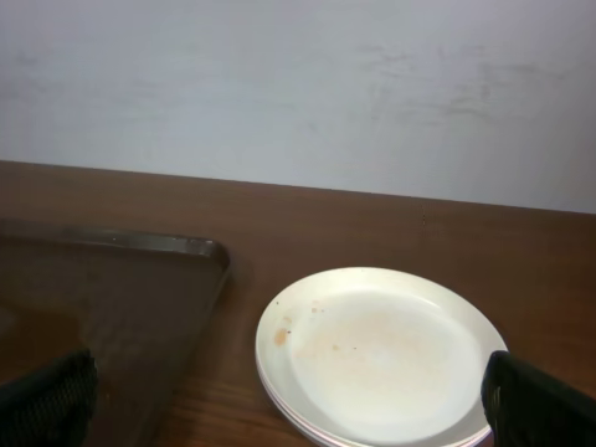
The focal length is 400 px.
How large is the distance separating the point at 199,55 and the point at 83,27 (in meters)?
0.182

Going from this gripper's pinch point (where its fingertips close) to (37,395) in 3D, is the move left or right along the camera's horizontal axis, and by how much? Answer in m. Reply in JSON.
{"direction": "left", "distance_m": 0.045}

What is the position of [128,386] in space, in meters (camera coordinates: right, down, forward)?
(-0.127, 0.123, 0.298)

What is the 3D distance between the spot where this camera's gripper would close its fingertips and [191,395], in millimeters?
234

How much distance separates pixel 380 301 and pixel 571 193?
38.6 cm

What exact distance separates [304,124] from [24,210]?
41.3 cm

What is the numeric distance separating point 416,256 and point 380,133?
0.200m

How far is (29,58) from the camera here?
618mm

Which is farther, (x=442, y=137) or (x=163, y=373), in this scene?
(x=442, y=137)

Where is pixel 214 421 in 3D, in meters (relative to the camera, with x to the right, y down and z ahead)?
(-0.058, 0.137, 0.277)

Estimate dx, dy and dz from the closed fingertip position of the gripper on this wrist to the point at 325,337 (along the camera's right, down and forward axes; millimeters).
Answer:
(26, 61, 245)

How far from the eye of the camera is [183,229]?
0.514 metres

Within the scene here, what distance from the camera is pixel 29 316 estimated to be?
36.1 centimetres

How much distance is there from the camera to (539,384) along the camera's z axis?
3.00 inches

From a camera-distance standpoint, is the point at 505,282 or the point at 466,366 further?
the point at 505,282

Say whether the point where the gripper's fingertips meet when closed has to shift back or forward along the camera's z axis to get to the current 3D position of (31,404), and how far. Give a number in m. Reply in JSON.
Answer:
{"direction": "back", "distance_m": 0.024}

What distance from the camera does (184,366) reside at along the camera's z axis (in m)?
0.318

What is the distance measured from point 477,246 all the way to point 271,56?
368 millimetres

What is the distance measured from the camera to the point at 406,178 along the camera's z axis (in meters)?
0.605

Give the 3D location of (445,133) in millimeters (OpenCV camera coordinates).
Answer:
(205, -125, 565)

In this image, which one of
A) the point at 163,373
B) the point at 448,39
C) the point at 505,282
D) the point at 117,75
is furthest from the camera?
the point at 117,75

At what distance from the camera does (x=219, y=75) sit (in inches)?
22.84

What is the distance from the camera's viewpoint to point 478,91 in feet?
1.742

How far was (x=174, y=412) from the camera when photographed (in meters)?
0.281

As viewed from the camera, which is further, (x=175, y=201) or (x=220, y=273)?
(x=175, y=201)

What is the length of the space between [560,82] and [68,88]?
71.0 cm

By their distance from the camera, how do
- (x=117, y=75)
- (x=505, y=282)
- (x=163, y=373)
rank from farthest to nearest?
1. (x=117, y=75)
2. (x=505, y=282)
3. (x=163, y=373)
